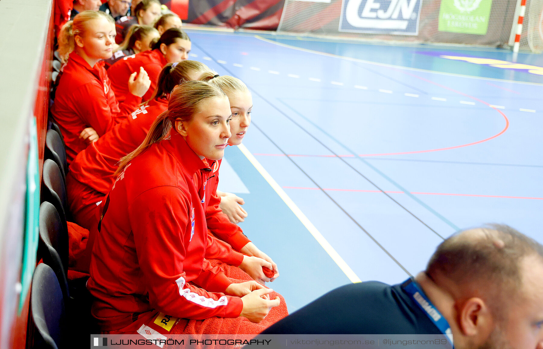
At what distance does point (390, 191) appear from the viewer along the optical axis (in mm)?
3932

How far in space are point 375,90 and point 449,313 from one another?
7031 millimetres

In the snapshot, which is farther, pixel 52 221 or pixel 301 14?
pixel 301 14

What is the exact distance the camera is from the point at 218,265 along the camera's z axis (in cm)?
208

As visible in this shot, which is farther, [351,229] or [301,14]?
[301,14]

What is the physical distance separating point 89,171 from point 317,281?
1361mm

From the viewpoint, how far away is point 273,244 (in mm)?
2965

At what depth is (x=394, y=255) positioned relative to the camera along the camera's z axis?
295 cm

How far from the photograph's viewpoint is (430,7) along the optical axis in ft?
46.9

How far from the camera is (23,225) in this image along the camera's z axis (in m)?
0.86

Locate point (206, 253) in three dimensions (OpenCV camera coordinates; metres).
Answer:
(-0.29, 0.35, 2.10)

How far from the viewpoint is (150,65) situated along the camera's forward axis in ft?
12.4

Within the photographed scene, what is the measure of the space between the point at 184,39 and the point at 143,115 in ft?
5.03

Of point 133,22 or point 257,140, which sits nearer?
point 257,140

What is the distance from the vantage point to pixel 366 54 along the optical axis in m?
11.6

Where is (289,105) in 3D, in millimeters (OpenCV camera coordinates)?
(243, -941, 6395)

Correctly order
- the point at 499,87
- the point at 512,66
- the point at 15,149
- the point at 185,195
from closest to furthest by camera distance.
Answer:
1. the point at 15,149
2. the point at 185,195
3. the point at 499,87
4. the point at 512,66

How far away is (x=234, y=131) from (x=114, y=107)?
5.12 ft

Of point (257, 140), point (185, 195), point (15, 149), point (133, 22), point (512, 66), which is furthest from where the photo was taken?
point (512, 66)

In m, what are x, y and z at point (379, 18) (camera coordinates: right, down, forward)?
(3.24, -4.68, 14.16)

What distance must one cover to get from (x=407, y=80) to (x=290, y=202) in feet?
19.7

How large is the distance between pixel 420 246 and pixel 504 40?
47.0 ft

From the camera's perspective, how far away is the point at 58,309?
133cm
